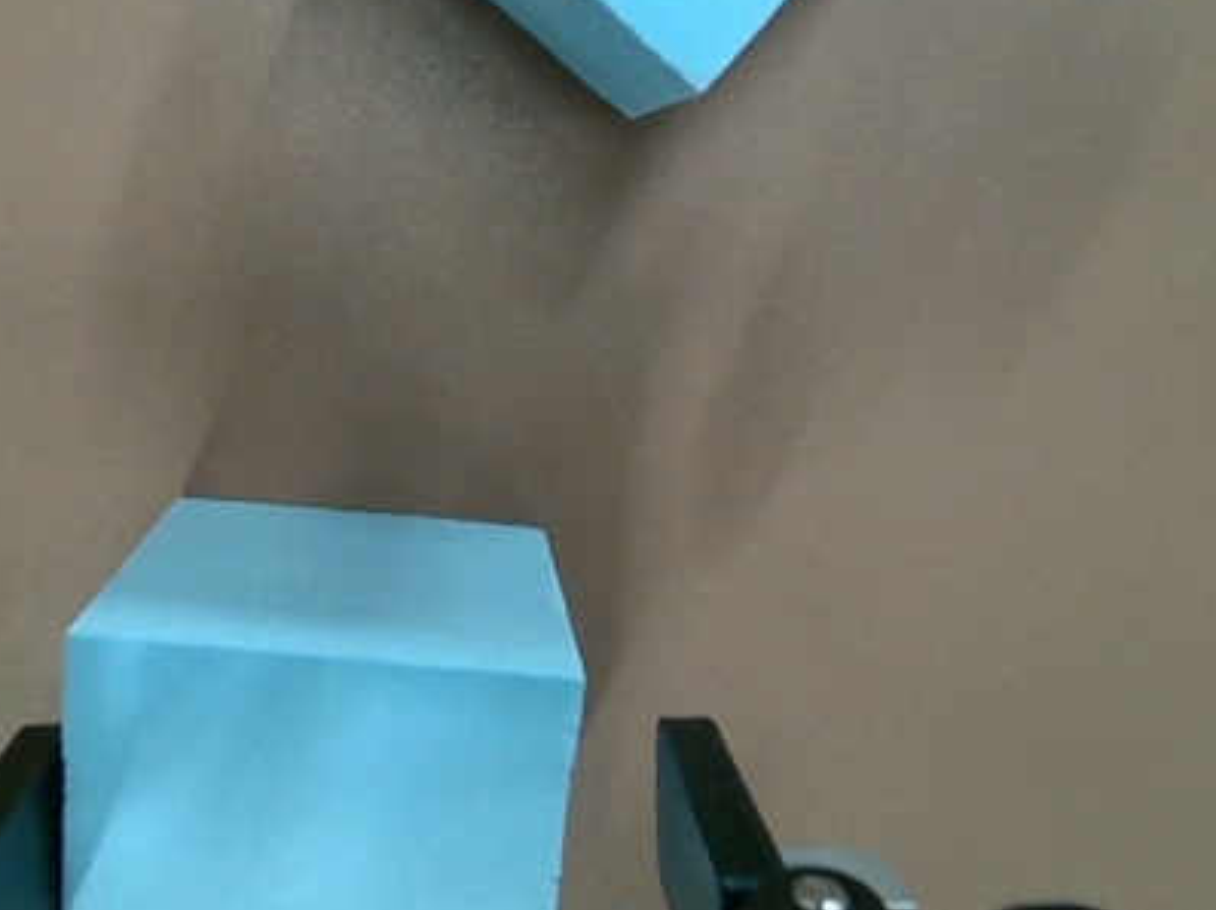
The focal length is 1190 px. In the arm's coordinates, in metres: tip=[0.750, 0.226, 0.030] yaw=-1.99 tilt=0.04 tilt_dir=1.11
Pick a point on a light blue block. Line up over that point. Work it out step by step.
Light blue block: at (310, 795)
Spot straight below the gripper: (368, 758)
Offset right in the picture ~ -0.004 m
Offset up in the picture ~ 0.010 m, after correcting for the viewing angle (in raw pixels, the point is below the landing spot)
Picture right, in the arm's axes = (cos(yaw), sin(yaw)) = (cos(-1.99), sin(-1.99)) = (-0.407, -0.913)
Picture up, in the arm's axes = (-sin(yaw), cos(yaw)) = (0.913, -0.407)
Move = offset right * picture right + offset up * picture up = -0.004 * (-0.407, -0.913) + 0.010 * (0.913, -0.407) = (0.011, 0.000) m
New position = tip + move = (0.750, 0.226) + (0.011, 0.000) = (0.761, 0.226) m
Length of the move = sqrt(0.011**2 + 0.000**2) = 0.011 m
Lined up before the move (within 0.02 m)? 0.011 < 0.02, so yes
